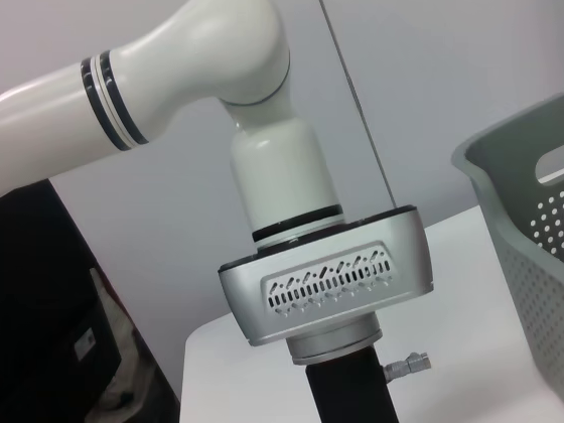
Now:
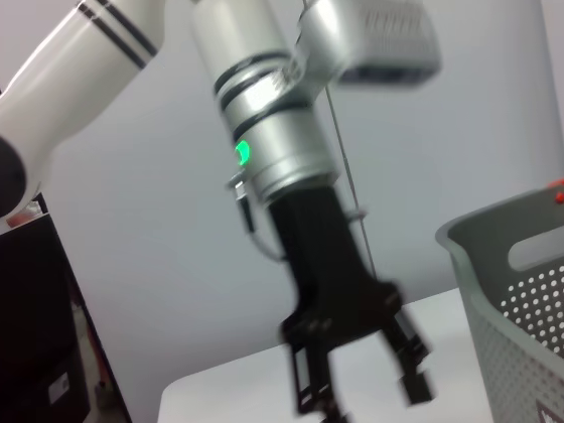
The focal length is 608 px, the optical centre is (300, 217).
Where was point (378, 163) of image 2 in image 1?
[384, 80]
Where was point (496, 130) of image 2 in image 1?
[511, 28]
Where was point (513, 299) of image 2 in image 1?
[543, 217]
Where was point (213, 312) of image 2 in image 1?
[227, 256]
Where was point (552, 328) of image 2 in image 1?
out of view
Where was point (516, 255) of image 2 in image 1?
[543, 167]
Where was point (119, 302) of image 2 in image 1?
[130, 256]
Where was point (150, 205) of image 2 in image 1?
[147, 153]
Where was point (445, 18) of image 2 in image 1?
out of view
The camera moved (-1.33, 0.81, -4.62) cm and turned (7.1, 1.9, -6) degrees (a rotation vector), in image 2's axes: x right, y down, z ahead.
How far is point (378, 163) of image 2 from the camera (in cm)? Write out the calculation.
Match in image 1: (384, 80)
Lens distortion: small
Corrected for the turn = (384, 80) rotated by (-7.1, -1.9, 6) degrees = (372, 166)
Shift in x = 372 - 378 = -6 px, too small to triangulate
Depth: about 81.1 cm
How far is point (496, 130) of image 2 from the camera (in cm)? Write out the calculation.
Match in image 1: (511, 28)
Lens distortion: small
Corrected for the turn = (511, 28) rotated by (-7.1, -1.9, 6) degrees = (497, 130)
Shift in x = 497 - 496 = 1 px, too small to triangulate
Depth: about 81.6 cm
